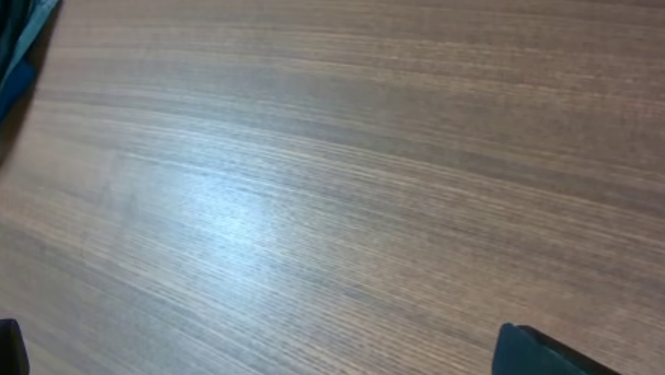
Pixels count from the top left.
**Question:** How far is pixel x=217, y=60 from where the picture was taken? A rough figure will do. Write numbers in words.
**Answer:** Seventeen inches.

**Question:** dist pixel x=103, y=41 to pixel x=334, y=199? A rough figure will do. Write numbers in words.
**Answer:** Thirteen inches.

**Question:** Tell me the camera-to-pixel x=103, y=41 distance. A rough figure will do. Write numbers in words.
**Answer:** Nineteen inches.

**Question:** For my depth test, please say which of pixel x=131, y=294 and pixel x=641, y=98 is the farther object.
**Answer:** Pixel x=131, y=294.

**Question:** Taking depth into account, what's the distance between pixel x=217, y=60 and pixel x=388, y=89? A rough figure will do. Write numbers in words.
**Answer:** Six inches.

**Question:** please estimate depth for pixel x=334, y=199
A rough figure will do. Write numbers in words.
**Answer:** Fourteen inches.

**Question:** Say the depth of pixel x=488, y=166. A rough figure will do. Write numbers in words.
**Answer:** Thirteen inches.

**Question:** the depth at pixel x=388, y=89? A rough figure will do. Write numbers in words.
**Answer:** Fourteen inches.

